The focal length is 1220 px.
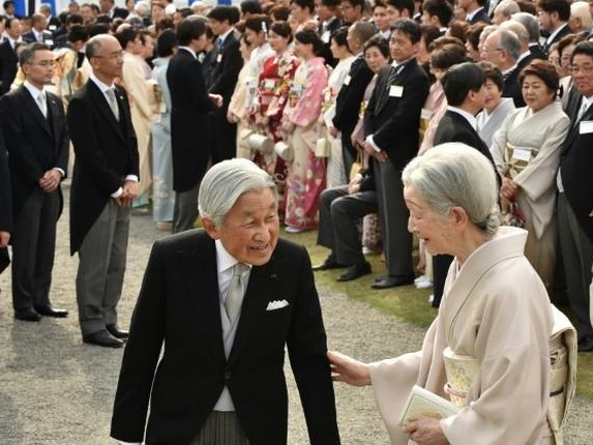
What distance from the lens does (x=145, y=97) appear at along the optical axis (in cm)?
1292

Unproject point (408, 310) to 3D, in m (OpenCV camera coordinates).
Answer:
(0.80, 0.64, 8.75)

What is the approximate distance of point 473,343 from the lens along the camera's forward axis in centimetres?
345

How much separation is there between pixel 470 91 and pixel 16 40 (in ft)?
38.6

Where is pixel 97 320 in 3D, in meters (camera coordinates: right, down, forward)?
(-1.31, 0.64, 8.07)

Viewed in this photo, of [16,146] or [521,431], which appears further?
[16,146]

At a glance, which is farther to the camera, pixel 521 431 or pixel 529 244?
pixel 529 244

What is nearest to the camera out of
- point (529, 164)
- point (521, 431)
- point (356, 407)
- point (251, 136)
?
point (521, 431)

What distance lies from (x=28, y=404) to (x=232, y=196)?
3689 millimetres

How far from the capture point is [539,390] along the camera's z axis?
11.1ft

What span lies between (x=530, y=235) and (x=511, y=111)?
2.81 feet

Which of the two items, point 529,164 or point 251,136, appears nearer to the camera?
point 529,164

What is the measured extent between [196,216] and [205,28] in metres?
1.91

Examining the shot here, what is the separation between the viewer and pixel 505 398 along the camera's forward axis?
3.33 metres

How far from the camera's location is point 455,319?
3.51m

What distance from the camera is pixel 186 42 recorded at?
1137 cm

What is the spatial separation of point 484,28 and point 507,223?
6.56 feet

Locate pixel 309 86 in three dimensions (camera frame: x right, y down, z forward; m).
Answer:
(0.12, -1.25, 11.21)

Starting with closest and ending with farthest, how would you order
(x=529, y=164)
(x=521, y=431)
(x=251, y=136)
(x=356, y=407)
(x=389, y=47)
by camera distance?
(x=521, y=431) < (x=356, y=407) < (x=529, y=164) < (x=389, y=47) < (x=251, y=136)

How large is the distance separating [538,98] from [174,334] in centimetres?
472

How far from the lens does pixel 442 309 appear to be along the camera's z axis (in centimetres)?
359

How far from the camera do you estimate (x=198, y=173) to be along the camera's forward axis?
11.6 metres

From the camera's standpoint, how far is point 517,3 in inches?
435
